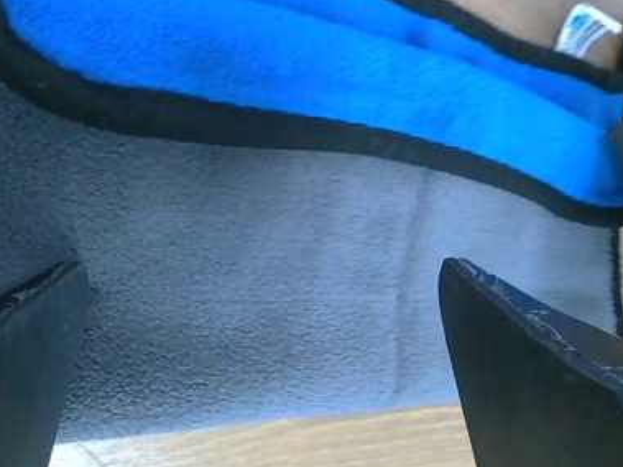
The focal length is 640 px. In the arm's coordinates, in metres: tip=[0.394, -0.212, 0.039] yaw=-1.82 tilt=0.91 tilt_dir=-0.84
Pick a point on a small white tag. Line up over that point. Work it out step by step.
Small white tag: pixel (587, 23)
Going straight down, the gripper lands at: (206, 248)
Error right in the image ≈ 0.186 m
Error up in the image ≈ 0.066 m
Image right, in the arm's axes = (cos(yaw), sin(yaw)) = (cos(-1.82), sin(-1.82)) = (-0.247, -0.969)
Image up, in the arm's axes = (-sin(yaw), cos(yaw)) = (0.969, -0.247)
Move = error right × image right + error up × image up = 0.186 × (-0.247, -0.969) + 0.066 × (0.969, -0.247) = (0.018, -0.197) m
Goal = tip + move = (0.394, -0.212) + (0.018, -0.197) = (0.412, -0.409) m
Distance to move = √(0.018² + (-0.197)²) = 0.198 m
Lined up already (within 0.02 m)? 0.198 ≥ 0.02, so no
